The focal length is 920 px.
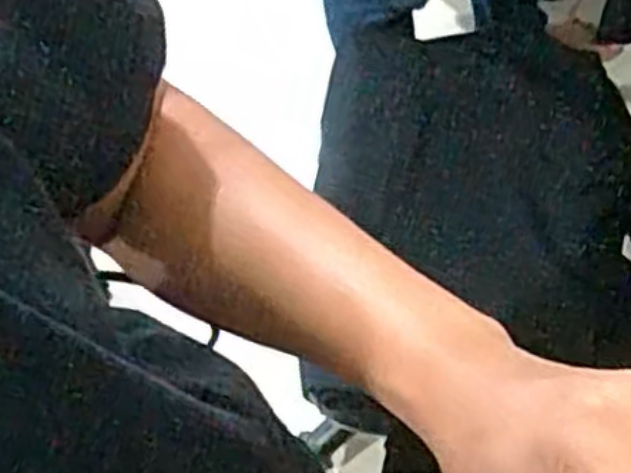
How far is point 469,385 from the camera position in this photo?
0.952 ft

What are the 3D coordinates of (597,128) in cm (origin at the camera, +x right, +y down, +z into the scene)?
(42.1, -16.0, 132.0)

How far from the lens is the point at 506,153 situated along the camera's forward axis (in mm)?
1381

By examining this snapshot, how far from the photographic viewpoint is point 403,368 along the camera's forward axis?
1.005 ft

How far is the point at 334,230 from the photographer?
377 mm

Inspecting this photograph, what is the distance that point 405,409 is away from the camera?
0.303 m

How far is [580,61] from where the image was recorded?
131.0 cm

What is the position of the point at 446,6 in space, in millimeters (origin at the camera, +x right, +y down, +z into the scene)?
(283, -483, 1928)

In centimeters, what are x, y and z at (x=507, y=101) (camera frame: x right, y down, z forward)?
(28.8, -19.9, 133.7)

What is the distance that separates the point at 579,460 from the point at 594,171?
1.192m

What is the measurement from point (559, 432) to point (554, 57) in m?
1.177

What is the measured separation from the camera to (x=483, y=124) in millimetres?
1365

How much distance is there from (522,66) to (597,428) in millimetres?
1167

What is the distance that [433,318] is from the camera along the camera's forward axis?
323 millimetres

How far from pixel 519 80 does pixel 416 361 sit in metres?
1.090

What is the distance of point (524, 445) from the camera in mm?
238
